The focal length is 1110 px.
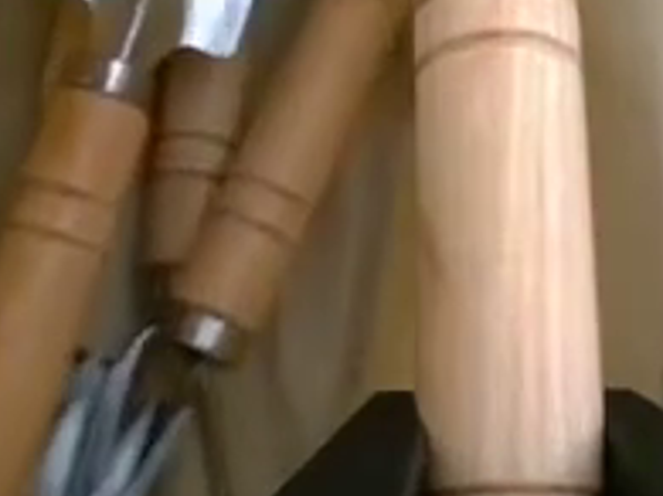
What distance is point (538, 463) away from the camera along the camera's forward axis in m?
0.093

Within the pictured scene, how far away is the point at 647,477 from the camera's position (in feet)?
0.275

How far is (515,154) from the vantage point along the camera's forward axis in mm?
101

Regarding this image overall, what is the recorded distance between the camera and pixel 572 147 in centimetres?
10.4

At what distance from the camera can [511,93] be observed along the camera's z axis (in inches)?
4.05

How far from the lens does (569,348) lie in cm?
9.7

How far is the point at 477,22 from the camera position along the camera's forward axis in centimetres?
10.5

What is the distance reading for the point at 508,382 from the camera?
0.312ft
